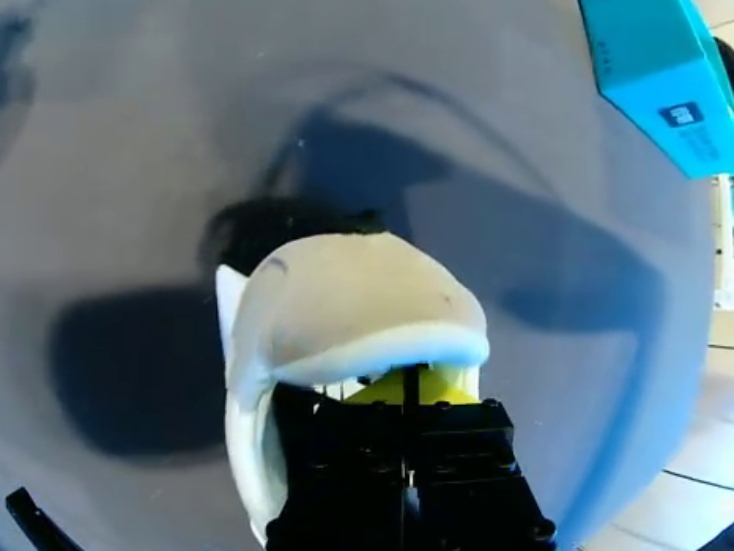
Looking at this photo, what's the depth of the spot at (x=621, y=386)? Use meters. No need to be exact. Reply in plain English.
Approximately 0.29 metres.
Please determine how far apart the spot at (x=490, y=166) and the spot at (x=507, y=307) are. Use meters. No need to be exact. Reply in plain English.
Looks like 0.10 metres.
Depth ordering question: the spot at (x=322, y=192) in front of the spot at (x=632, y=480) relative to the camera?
yes
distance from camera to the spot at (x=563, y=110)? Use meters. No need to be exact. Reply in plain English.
0.23 metres or so.
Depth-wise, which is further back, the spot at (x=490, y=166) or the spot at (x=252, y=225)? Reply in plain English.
It would be the spot at (x=490, y=166).
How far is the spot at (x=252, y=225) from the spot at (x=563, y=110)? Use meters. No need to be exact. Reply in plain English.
Around 0.27 metres.
